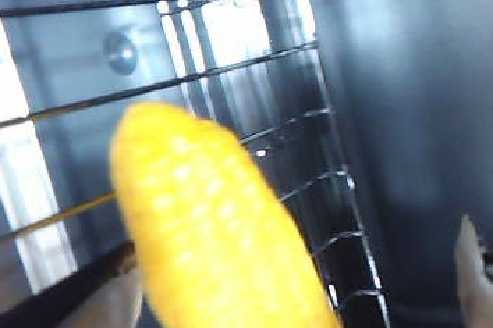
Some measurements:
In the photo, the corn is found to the left of the gripper.
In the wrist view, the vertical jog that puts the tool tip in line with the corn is 0.5cm down.
